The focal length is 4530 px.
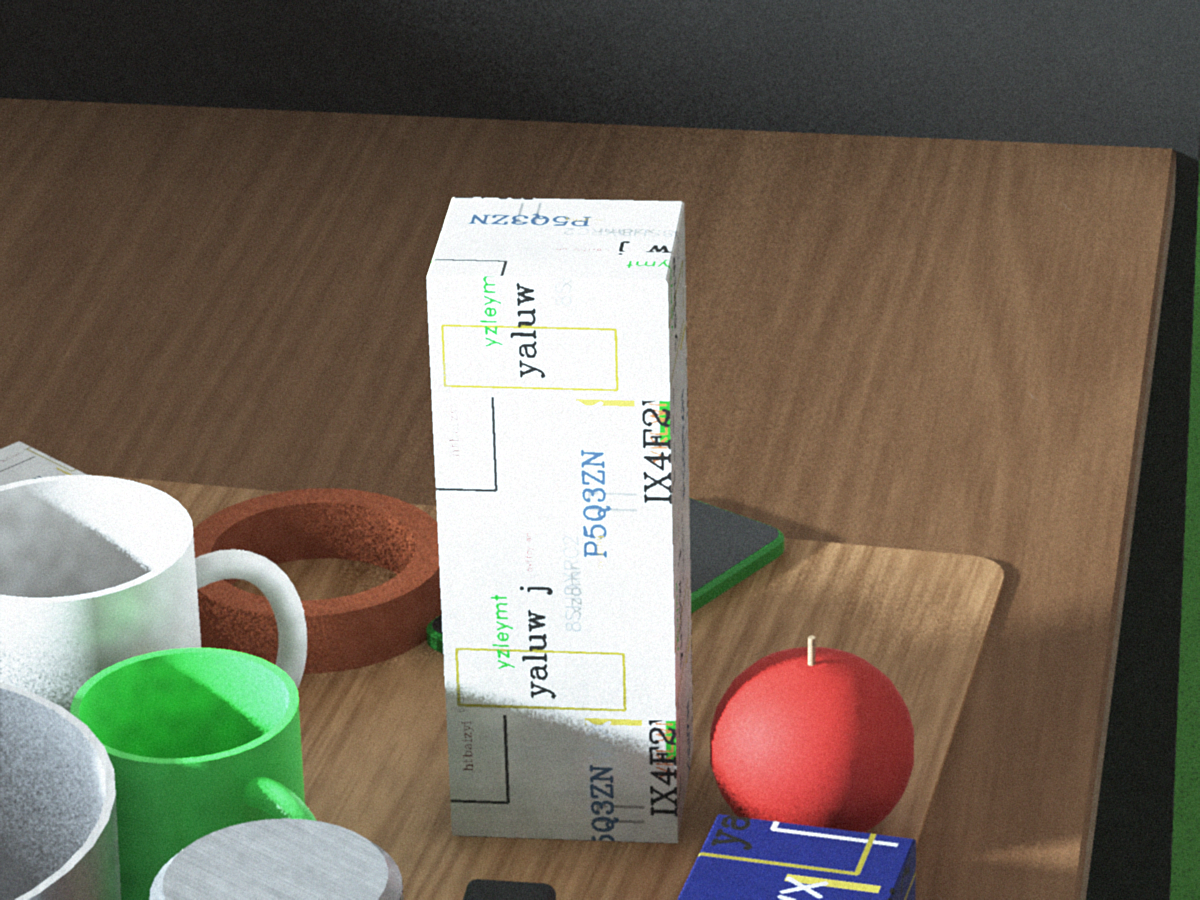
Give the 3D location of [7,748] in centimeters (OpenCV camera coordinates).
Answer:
(-19.1, 9.6, 146.0)

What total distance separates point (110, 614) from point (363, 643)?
17.5cm

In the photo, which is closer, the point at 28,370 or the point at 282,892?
the point at 282,892

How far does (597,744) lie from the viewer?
1520 millimetres

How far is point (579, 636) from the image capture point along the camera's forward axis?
150.1 centimetres

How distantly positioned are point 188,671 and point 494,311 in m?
0.160

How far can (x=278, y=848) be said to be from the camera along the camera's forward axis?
1.337 m

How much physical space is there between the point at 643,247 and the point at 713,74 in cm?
62.4

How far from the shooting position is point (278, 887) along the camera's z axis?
131.8 centimetres

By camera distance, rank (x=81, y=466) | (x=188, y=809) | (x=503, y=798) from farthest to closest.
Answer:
1. (x=81, y=466)
2. (x=503, y=798)
3. (x=188, y=809)

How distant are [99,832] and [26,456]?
0.393m

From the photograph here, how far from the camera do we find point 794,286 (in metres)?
1.934

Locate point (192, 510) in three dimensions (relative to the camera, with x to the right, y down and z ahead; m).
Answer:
(-0.158, 0.023, 1.759)

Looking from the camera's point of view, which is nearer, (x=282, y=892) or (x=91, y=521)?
(x=282, y=892)

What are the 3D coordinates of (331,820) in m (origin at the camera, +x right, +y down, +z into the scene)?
(-0.092, 0.127, 1.554)

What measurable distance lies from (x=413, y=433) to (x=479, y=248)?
1.187ft

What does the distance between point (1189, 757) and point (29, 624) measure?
177.8 cm

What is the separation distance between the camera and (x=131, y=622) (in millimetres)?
1491

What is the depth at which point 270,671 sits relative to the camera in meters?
1.476

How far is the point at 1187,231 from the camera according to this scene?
207.2cm

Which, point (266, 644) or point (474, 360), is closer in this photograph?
point (474, 360)

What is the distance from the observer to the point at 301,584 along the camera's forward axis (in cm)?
170.4

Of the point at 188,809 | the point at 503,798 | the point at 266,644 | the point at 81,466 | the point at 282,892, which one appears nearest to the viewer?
the point at 282,892
